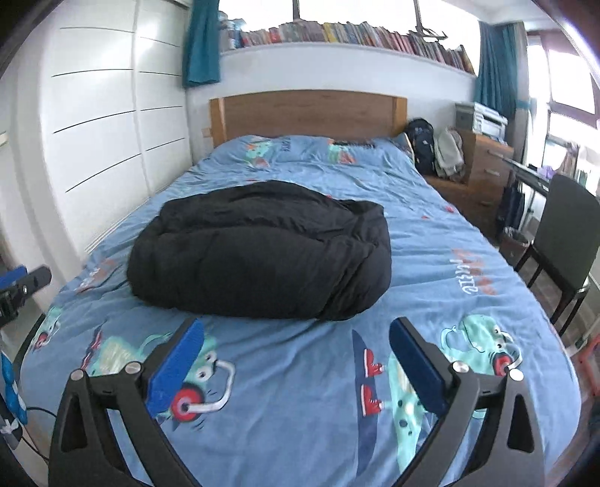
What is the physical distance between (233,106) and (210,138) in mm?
358

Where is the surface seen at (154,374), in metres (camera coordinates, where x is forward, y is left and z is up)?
(0.062, 0.050, -0.043)

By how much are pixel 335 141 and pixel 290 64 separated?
0.77 metres

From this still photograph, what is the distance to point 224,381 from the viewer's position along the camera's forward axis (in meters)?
0.30

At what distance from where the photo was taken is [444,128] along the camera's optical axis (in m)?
1.44

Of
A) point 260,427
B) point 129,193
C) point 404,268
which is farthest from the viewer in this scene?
point 129,193

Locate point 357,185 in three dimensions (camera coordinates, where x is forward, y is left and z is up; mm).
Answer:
(972, -269, 298)

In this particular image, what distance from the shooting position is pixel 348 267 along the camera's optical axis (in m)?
0.35

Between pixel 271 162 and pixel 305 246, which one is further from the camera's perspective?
pixel 271 162

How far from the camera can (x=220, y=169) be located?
1.30m

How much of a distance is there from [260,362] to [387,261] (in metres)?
0.27

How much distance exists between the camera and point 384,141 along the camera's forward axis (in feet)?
4.76

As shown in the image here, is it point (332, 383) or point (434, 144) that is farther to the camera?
point (434, 144)

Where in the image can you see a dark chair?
(563, 232)

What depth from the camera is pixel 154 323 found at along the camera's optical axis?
15.00 inches

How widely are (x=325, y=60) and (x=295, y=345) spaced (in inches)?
74.76

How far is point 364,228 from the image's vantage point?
1.423 ft

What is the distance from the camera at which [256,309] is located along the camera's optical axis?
1.208ft
